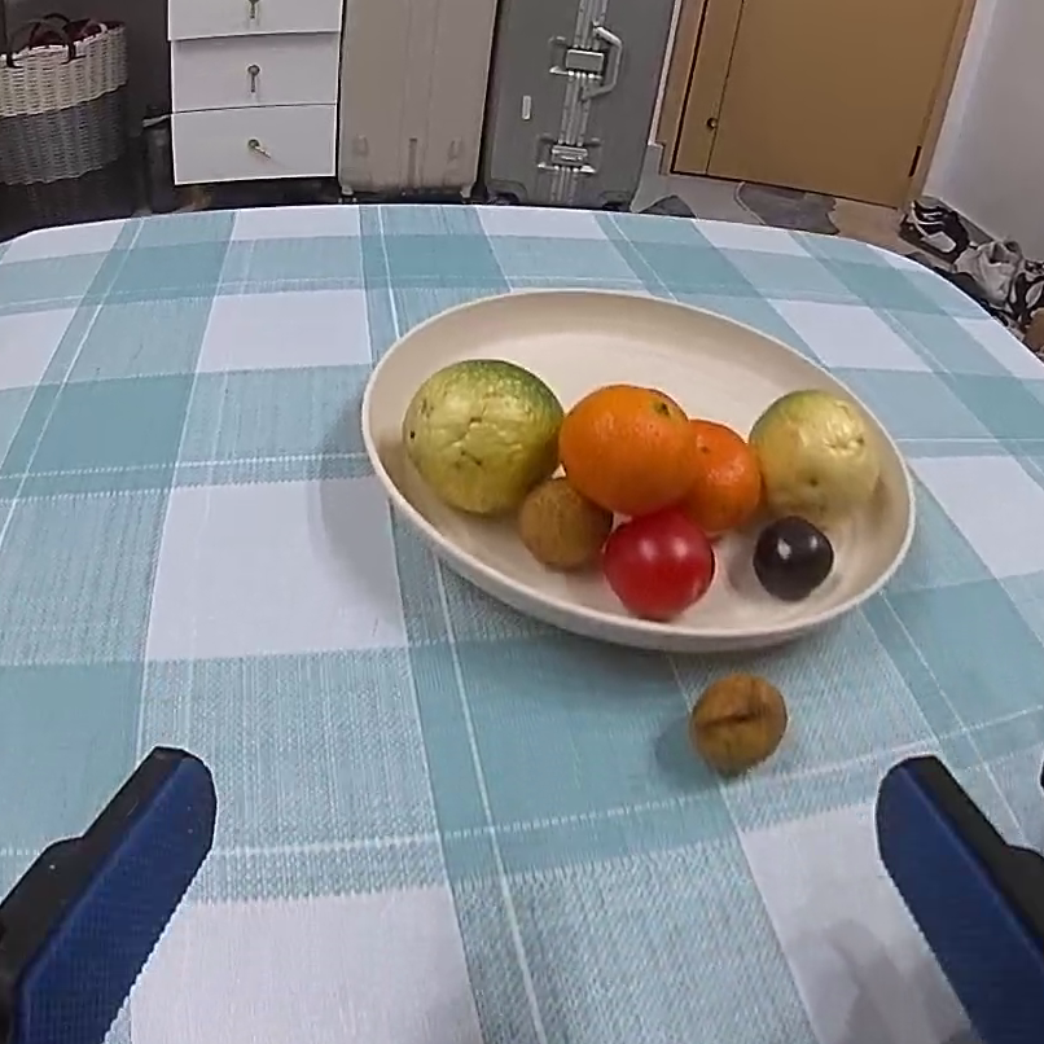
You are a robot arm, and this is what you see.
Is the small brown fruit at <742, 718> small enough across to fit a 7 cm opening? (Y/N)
Y.
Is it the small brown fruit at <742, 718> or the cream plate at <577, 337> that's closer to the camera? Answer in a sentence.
The small brown fruit sits closer.
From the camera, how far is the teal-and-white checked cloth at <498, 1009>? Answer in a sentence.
I'd say 17.1 cm.
